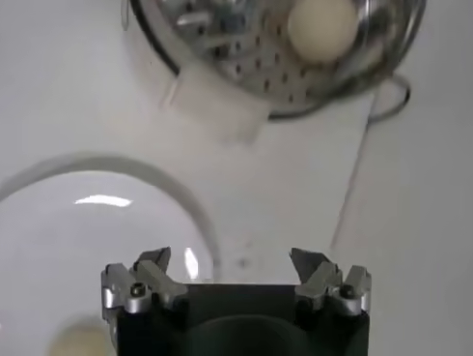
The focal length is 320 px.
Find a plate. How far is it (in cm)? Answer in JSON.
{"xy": [79, 222], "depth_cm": 39.8}
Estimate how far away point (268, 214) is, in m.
0.49
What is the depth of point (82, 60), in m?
0.41
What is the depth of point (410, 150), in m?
0.46
